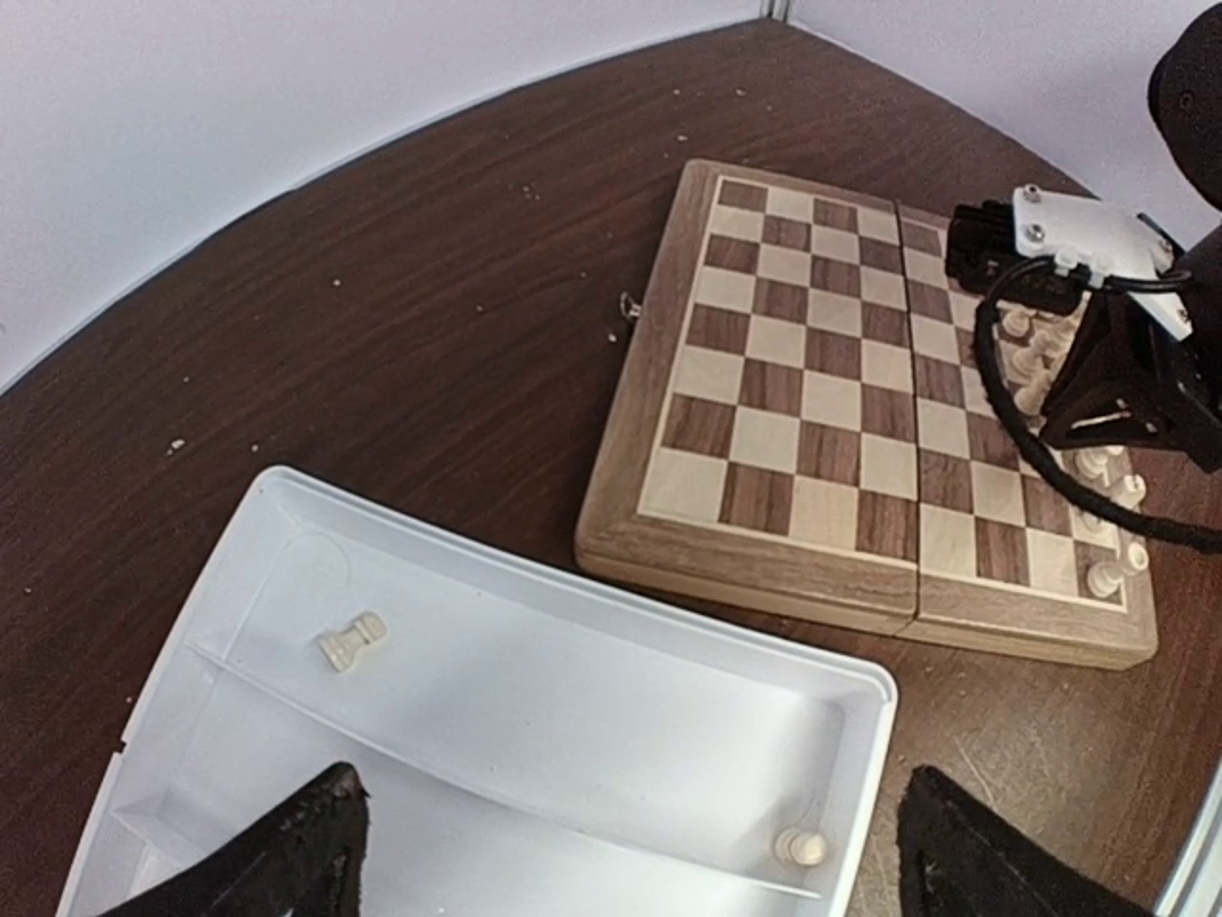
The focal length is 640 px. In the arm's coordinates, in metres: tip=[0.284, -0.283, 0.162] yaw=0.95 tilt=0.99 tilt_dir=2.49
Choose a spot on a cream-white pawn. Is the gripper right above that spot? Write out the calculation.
Cream-white pawn: at (799, 849)
Spot straight below the gripper: (619, 830)
Offset right in the picture ≈ 0.063 m
Offset up in the picture ≈ -0.010 m
Picture right, in the arm's axes = (cos(yaw), sin(yaw)) = (cos(0.95), sin(0.95)) = (0.582, 0.813)
Picture up, in the arm's axes = (-sin(yaw), cos(yaw)) = (-0.813, 0.582)
Move = offset right · picture right + offset up · picture up = 0.063 · (0.582, 0.813) + (-0.010) · (-0.813, 0.582) = (0.045, 0.045) m
New position = tip + move = (0.284, -0.283) + (0.045, 0.045) = (0.329, -0.238) m
Length of the move = √(0.045² + 0.045²) = 0.064 m
Lined up (within 0.02 m)? 0.064 ≥ 0.02, so no
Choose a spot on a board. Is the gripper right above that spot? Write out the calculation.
Board: at (808, 459)
Spot straight below the gripper: (619, 830)
Offset right in the picture ≈ 0.081 m
Offset up in the picture ≈ 0.150 m
Picture right, in the arm's axes = (cos(yaw), sin(yaw)) = (cos(0.95), sin(0.95)) = (0.582, 0.813)
Picture up, in the arm's axes = (-sin(yaw), cos(yaw)) = (-0.813, 0.582)
Move = offset right · picture right + offset up · picture up = 0.081 · (0.582, 0.813) + 0.150 · (-0.813, 0.582) = (-0.075, 0.153) m
New position = tip + move = (0.284, -0.283) + (-0.075, 0.153) = (0.209, -0.130) m
Length of the move = √((-0.075)² + 0.153²) = 0.170 m
Lined up (within 0.02 m)? 0.170 ≥ 0.02, so no
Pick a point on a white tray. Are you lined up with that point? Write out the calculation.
White tray: at (569, 746)
Spot straight below the gripper: (619, 830)
Offset right in the picture ≈ -0.020 m
Offset up in the picture ≈ 0.033 m
Picture right, in the arm's axes = (cos(yaw), sin(yaw)) = (cos(0.95), sin(0.95)) = (0.582, 0.813)
Picture up, in the arm's axes = (-sin(yaw), cos(yaw)) = (-0.813, 0.582)
Move = offset right · picture right + offset up · picture up = -0.020 · (0.582, 0.813) + 0.033 · (-0.813, 0.582) = (-0.038, 0.003) m
New position = tip + move = (0.284, -0.283) + (-0.038, 0.003) = (0.246, -0.280) m
Length of the move = √((-0.038)² + 0.003²) = 0.038 m
Lined up (within 0.02 m)? 0.038 ≥ 0.02, so no
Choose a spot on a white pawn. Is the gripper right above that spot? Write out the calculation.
White pawn: at (340, 644)
Spot straight below the gripper: (619, 830)
Offset right in the picture ≈ -0.114 m
Offset up in the picture ≈ 0.065 m
Picture right, in the arm's axes = (cos(yaw), sin(yaw)) = (cos(0.95), sin(0.95)) = (0.582, 0.813)
Picture up, in the arm's axes = (-sin(yaw), cos(yaw)) = (-0.813, 0.582)
Move = offset right · picture right + offset up · picture up = -0.114 · (0.582, 0.813) + 0.065 · (-0.813, 0.582) = (-0.119, -0.055) m
New position = tip + move = (0.284, -0.283) + (-0.119, -0.055) = (0.165, -0.338) m
Length of the move = √((-0.119)² + (-0.055)²) = 0.131 m
Lined up (within 0.02 m)? 0.131 ≥ 0.02, so no
